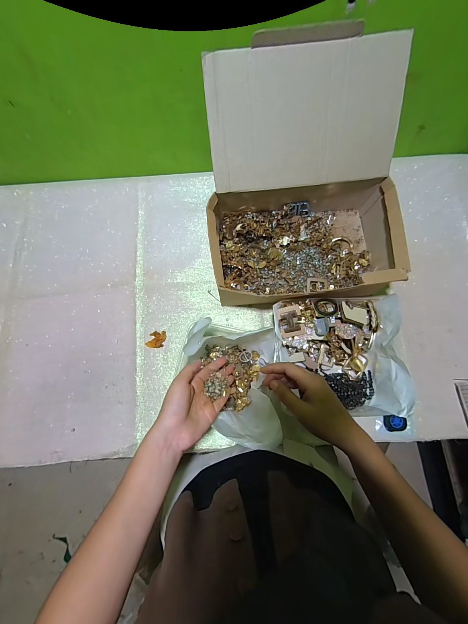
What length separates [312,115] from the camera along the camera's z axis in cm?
40.2

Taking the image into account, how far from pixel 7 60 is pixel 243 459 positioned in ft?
2.247

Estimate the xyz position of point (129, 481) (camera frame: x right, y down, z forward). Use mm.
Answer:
(-117, 189, 274)

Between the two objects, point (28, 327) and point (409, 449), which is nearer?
point (28, 327)

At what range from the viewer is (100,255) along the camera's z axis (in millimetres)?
534

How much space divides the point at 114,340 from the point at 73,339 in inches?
3.24

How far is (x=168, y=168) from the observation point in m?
0.585

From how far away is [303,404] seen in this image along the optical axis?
0.294 meters

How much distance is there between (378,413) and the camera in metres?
0.414

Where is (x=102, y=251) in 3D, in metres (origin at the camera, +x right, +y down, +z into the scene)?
(-0.288, -0.132, 0.537)

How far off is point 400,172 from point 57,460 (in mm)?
946

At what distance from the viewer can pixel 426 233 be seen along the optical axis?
21.14 inches

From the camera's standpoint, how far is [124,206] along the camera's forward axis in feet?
1.820

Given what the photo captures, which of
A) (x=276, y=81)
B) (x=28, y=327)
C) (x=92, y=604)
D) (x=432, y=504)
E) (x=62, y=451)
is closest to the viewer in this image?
(x=92, y=604)

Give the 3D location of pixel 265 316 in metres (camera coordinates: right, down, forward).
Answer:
(0.063, 0.009, 0.500)

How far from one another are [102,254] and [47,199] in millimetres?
189

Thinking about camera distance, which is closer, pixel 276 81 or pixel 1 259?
pixel 276 81

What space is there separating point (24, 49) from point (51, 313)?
0.416 metres

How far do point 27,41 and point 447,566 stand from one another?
808 mm

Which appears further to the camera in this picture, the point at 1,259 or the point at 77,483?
the point at 77,483

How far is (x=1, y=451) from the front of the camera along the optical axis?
1.469 ft

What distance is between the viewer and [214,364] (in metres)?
0.385

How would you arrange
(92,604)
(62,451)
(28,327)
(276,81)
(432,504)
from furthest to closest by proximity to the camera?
(432,504)
(28,327)
(62,451)
(276,81)
(92,604)
